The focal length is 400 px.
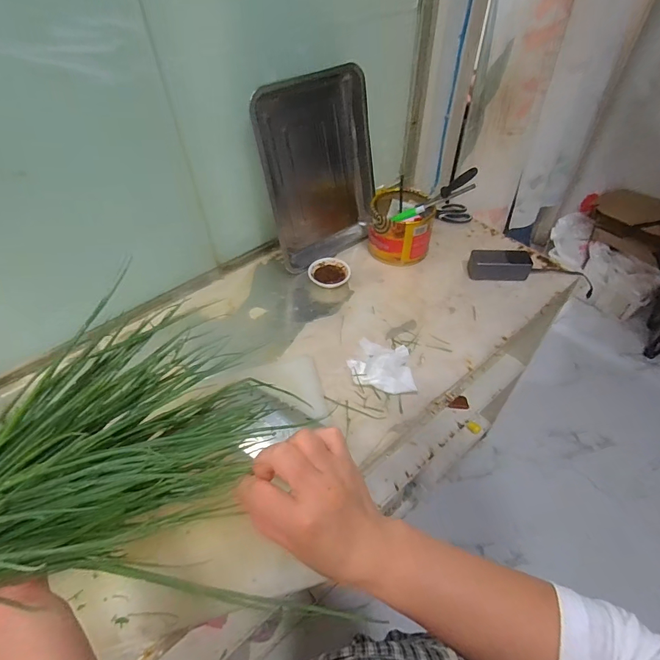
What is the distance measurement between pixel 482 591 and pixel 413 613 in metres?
0.056

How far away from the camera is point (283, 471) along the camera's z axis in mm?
286

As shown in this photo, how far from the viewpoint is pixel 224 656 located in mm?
718

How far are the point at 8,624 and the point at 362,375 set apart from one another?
0.517m

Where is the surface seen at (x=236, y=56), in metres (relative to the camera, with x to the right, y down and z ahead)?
(-0.156, -0.459, 0.671)

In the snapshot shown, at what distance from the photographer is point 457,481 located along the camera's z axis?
4.305 feet

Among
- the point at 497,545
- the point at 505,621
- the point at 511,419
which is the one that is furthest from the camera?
the point at 511,419

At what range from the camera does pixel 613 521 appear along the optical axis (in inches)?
49.47

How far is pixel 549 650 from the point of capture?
10.60 inches

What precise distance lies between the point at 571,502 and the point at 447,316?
0.930 meters

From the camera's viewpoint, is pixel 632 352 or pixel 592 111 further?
pixel 632 352

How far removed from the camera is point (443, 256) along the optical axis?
3.044 ft

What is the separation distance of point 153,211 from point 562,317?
1758 mm

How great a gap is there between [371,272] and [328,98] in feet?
1.202

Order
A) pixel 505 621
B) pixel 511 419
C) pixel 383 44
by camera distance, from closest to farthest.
pixel 505 621
pixel 383 44
pixel 511 419

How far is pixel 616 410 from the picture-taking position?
150.0 cm

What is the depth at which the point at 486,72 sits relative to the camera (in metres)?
1.039

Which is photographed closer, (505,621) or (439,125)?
(505,621)

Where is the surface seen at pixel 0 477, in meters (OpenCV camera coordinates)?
(-0.239, 0.107, 0.291)

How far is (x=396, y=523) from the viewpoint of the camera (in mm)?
313

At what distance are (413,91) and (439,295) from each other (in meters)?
0.513

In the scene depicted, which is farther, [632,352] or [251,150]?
[632,352]

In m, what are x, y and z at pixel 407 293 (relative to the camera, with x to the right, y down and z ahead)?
(0.164, -0.078, 0.850)
